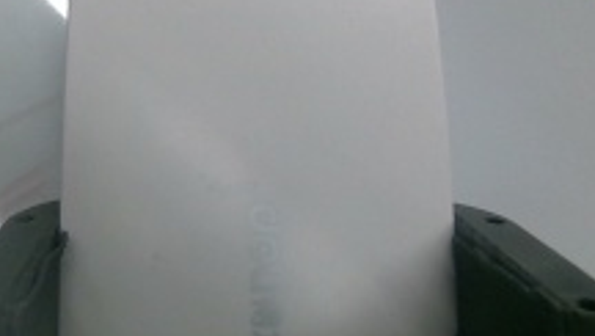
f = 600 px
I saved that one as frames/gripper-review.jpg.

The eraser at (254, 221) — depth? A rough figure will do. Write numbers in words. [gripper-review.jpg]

nine centimetres

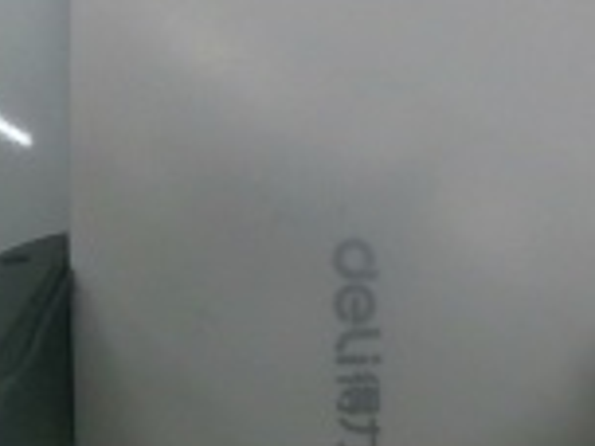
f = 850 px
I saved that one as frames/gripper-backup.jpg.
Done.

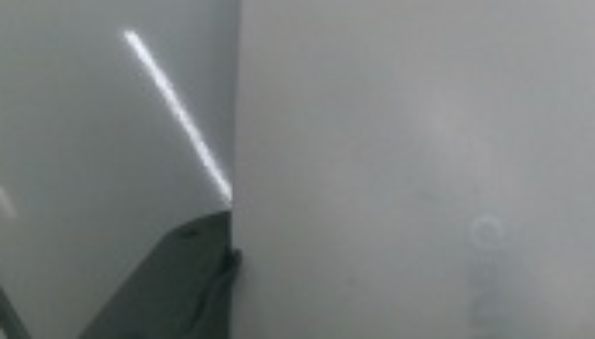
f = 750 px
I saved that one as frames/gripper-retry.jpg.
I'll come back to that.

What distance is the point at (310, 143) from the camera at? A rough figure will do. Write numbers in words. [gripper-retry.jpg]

nine centimetres

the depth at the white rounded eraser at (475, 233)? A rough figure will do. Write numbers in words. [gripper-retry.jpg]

nine centimetres

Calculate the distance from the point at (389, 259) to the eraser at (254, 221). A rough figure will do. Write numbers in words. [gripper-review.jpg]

two centimetres

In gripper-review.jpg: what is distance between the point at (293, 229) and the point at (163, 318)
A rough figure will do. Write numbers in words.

two centimetres

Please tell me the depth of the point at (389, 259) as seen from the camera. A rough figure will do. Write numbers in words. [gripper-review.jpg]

nine centimetres

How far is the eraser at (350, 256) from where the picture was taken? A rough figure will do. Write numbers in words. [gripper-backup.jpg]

nine centimetres

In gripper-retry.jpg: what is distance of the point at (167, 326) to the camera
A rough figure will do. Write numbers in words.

seven centimetres

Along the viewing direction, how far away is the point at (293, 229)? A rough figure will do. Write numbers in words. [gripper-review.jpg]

nine centimetres

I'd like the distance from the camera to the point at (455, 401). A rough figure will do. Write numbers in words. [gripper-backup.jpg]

nine centimetres

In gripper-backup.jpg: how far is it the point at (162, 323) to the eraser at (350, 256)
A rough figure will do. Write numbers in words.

two centimetres

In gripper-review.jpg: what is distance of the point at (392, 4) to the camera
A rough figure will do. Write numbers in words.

ten centimetres

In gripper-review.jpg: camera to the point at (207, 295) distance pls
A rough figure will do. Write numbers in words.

eight centimetres

